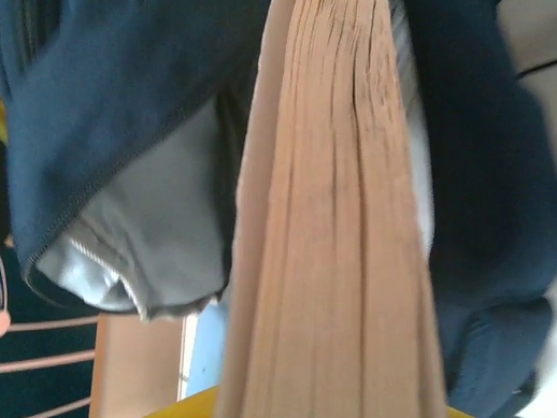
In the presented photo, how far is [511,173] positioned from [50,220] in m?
0.194

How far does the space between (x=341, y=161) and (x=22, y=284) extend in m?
0.679

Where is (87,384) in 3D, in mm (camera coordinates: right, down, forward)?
(-296, 271, 649)

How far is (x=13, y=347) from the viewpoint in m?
0.604

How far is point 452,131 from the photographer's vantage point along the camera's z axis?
214 mm

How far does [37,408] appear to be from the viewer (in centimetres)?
61.1

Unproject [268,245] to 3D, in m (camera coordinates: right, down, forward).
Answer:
(-0.001, 0.005, 0.061)

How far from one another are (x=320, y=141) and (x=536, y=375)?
0.225 m

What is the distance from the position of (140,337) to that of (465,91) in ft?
2.073

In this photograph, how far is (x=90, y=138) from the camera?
143mm

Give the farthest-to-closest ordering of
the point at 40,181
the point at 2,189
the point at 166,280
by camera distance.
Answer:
1. the point at 166,280
2. the point at 2,189
3. the point at 40,181

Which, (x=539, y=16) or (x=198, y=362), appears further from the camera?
(x=198, y=362)

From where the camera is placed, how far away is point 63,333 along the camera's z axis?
0.639 meters

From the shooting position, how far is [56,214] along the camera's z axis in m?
0.144

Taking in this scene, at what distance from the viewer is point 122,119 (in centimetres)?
14.4

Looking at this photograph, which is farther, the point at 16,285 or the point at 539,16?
the point at 16,285

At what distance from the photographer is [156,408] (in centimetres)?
68.9

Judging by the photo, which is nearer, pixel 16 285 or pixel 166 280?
pixel 166 280

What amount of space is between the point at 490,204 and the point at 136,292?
17.5cm

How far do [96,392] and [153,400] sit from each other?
90mm

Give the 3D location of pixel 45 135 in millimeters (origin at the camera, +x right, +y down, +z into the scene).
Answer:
(-77, -24, 144)

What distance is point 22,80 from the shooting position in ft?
0.500

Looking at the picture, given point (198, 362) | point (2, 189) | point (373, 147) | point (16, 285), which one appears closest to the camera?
point (373, 147)
